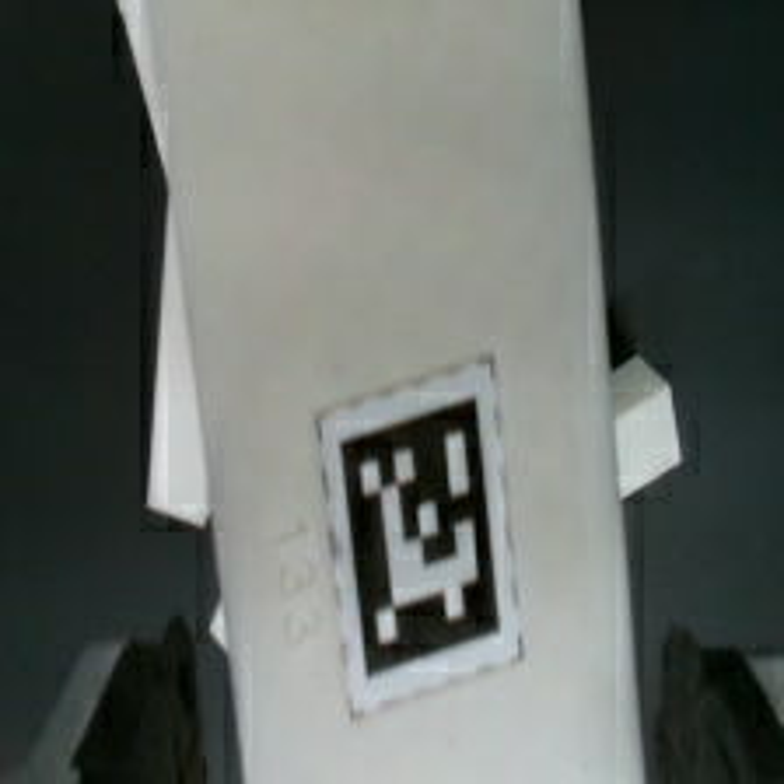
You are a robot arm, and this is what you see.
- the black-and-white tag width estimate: 2.5cm
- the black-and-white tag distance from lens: 8.0cm
